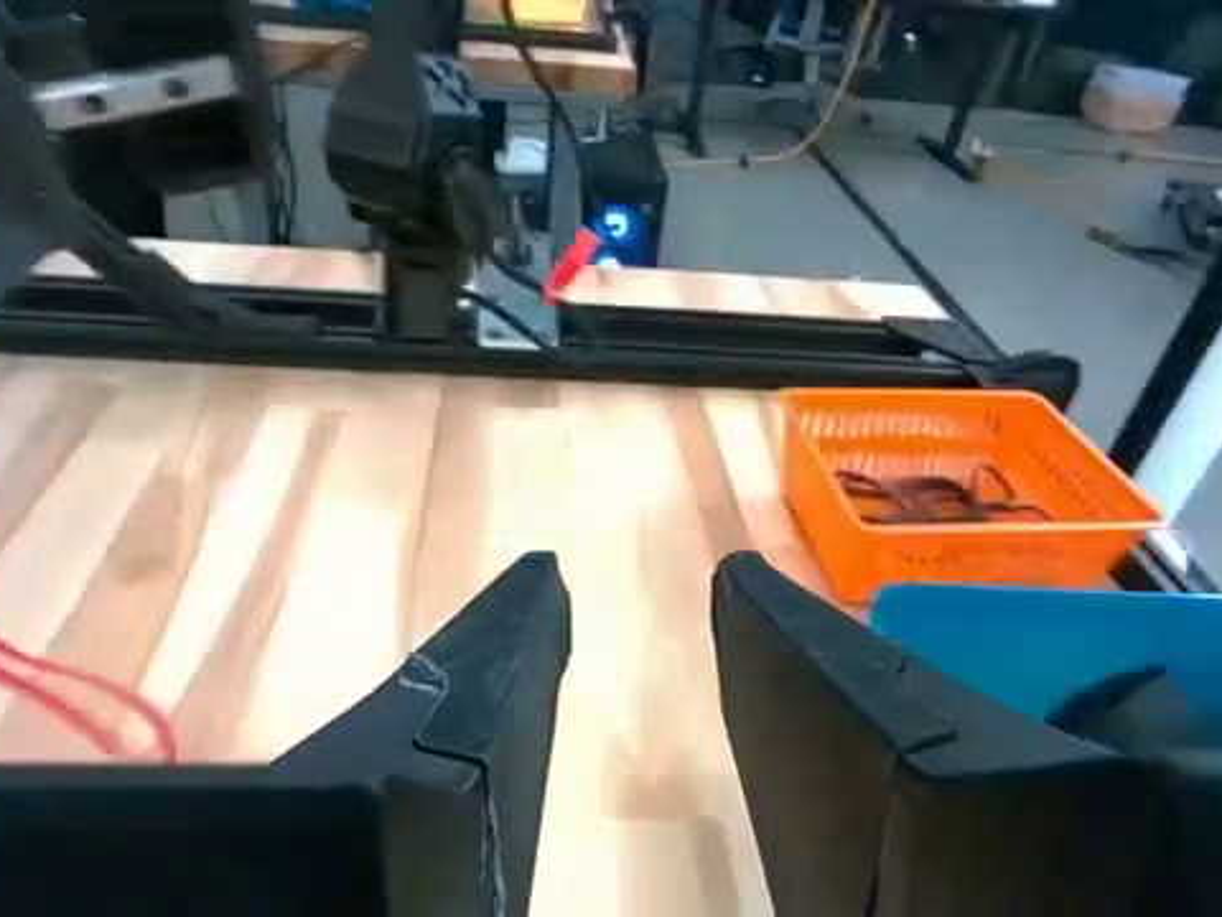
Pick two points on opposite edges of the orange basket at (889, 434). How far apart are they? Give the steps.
Actual size ≈ 16.7 cm
Opposite edges: (787, 495), (1144, 495)
Size in the image = 1144 − 787 = 357 px
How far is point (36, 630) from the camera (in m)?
0.334
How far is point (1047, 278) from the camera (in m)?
2.958
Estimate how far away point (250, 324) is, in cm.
51.2
